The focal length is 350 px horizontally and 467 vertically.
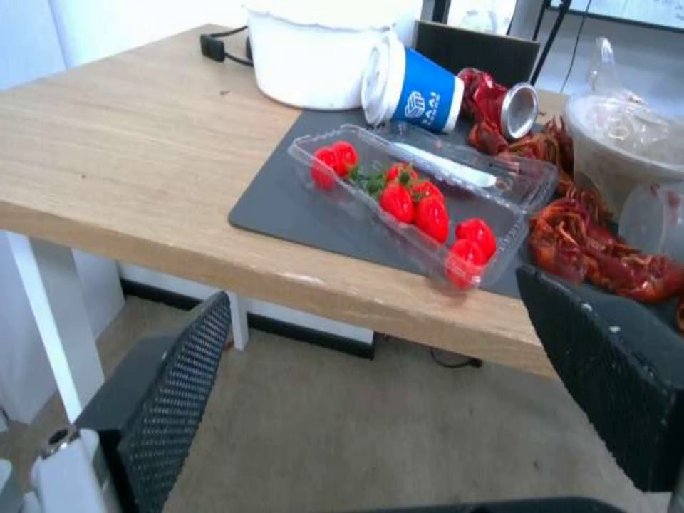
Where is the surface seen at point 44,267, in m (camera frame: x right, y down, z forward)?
(-0.364, 0.002, 0.414)

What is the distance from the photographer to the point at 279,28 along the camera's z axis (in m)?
0.419

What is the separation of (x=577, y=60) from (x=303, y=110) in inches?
100.53

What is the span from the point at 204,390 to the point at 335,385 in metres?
1.011

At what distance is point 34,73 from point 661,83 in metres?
3.480

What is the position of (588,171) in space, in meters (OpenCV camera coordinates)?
(0.234, -0.067, 0.328)

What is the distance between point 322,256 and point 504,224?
15.0 cm

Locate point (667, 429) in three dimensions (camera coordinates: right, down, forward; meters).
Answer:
(0.063, 0.024, 0.067)

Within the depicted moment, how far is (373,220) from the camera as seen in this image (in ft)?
0.867

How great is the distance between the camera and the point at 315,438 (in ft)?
3.142

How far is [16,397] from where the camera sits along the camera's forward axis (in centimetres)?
85.8

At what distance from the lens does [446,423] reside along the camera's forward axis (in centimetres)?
104.3

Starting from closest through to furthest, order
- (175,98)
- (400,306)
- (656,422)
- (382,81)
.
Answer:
(656,422) < (400,306) < (382,81) < (175,98)

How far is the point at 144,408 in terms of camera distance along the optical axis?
0.245ft

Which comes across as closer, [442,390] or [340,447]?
[340,447]

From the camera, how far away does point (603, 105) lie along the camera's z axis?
0.406 m

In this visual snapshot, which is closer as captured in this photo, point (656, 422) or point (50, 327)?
point (656, 422)

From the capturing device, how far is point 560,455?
102.1cm

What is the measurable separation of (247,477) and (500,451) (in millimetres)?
713

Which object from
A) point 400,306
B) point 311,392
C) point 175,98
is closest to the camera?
point 400,306

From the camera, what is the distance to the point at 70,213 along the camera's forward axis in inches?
10.15

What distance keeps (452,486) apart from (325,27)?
2.915 feet
